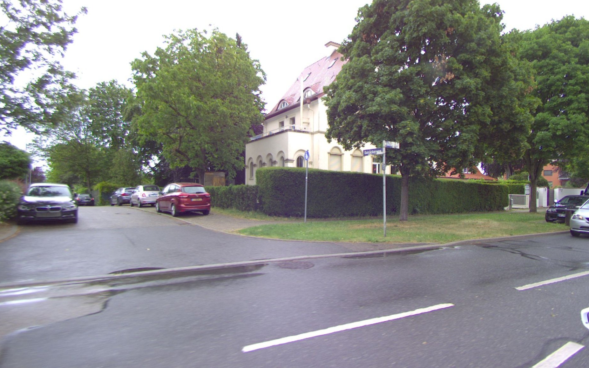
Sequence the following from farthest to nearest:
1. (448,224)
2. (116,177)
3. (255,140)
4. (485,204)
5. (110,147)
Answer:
(110,147), (116,177), (255,140), (485,204), (448,224)

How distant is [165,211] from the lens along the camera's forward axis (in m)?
16.1

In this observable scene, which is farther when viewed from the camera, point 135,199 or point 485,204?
point 485,204

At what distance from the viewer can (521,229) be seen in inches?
454

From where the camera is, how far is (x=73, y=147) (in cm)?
4000

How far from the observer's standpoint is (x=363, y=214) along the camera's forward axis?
1770 cm

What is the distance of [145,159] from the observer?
42467mm

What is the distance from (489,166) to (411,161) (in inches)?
2327

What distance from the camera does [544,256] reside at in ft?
24.4

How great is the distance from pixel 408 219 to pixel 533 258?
301 inches

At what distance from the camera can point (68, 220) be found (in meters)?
11.4

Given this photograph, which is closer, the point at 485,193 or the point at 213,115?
the point at 213,115

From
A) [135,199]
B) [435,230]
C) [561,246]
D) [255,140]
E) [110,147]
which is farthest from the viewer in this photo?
[110,147]

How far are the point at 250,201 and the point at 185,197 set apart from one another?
312 centimetres

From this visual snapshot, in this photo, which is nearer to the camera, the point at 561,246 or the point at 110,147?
the point at 561,246

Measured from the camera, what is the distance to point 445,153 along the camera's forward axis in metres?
11.6

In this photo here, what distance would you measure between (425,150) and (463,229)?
10.6ft

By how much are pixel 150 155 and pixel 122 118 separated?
17.7 feet

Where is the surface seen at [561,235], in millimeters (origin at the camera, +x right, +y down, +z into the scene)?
(9281, 1714, 10885)

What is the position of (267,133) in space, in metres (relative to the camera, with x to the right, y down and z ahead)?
(-2.42, -4.38, 28.06)

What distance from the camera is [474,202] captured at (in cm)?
2424

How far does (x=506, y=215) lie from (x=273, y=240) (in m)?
14.7

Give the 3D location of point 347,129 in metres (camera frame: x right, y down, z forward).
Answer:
(2.11, -2.10, 12.43)
